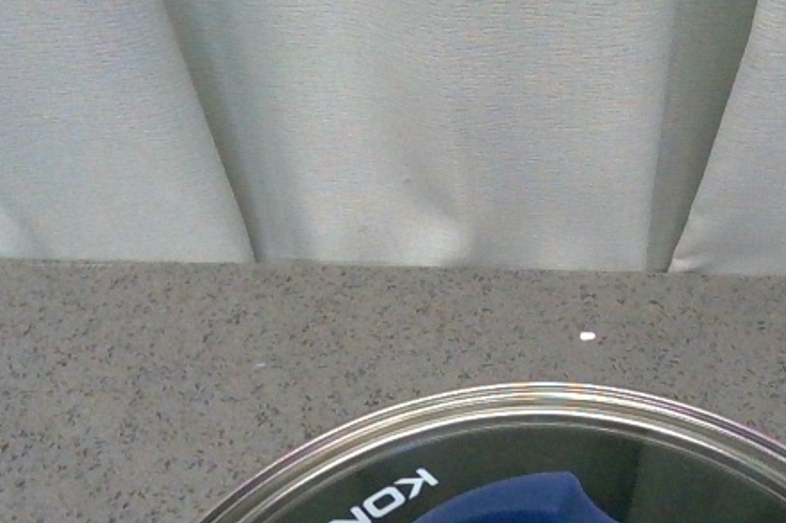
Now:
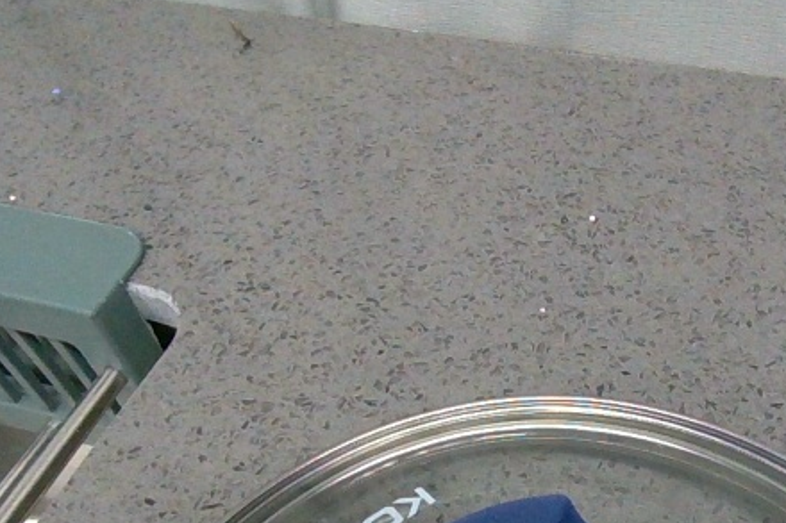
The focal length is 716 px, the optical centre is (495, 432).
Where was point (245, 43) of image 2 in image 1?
out of view
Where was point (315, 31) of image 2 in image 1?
out of view
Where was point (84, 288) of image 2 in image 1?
out of view
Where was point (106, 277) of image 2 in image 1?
out of view
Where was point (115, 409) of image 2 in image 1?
out of view
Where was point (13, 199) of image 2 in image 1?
out of view
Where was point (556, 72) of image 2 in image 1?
[26, 285]
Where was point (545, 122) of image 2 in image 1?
out of view
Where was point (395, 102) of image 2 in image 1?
out of view
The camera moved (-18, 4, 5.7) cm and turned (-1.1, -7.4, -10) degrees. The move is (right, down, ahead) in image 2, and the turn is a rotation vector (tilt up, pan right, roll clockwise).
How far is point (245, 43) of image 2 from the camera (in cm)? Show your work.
Match in image 1: out of view, so can't triangulate
Depth ≈ 30.7 cm
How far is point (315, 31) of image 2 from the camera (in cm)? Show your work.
Match in image 1: out of view, so can't triangulate
Depth ≈ 31.2 cm
